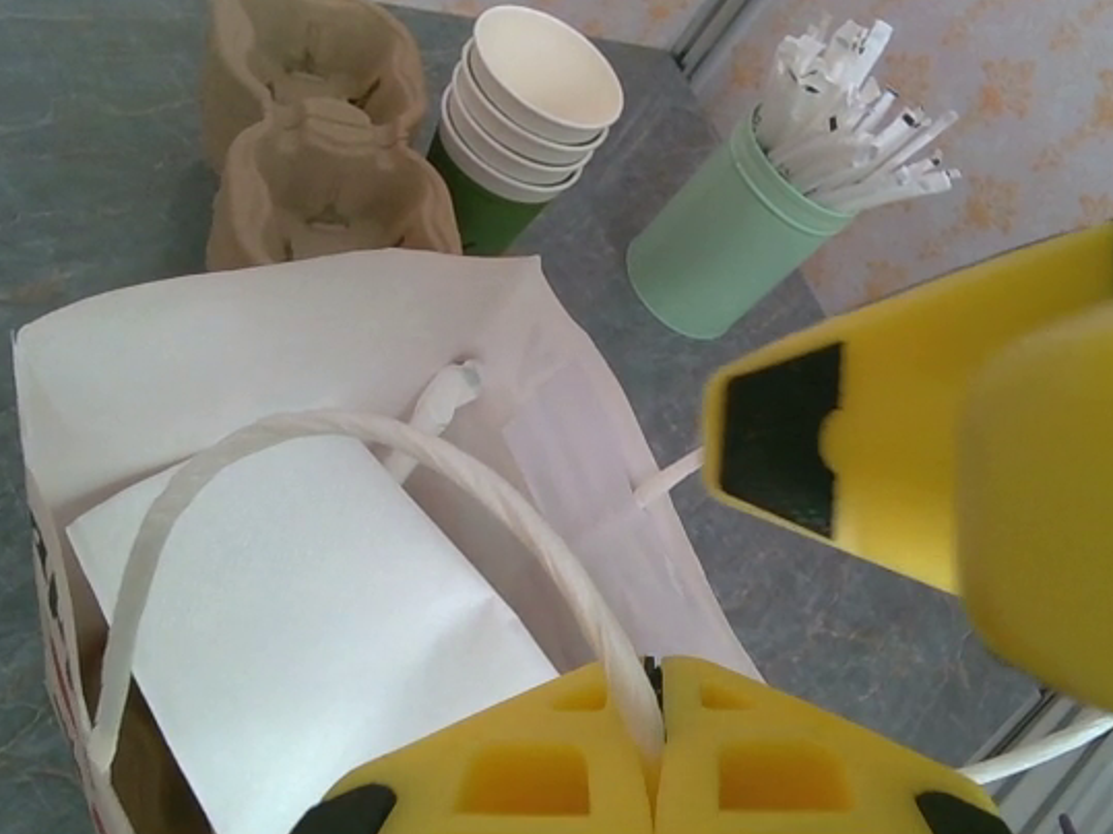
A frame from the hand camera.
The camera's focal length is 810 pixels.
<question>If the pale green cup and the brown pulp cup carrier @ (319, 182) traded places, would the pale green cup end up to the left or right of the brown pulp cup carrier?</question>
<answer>left</answer>
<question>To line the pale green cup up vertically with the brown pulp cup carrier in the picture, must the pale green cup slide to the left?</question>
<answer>yes</answer>
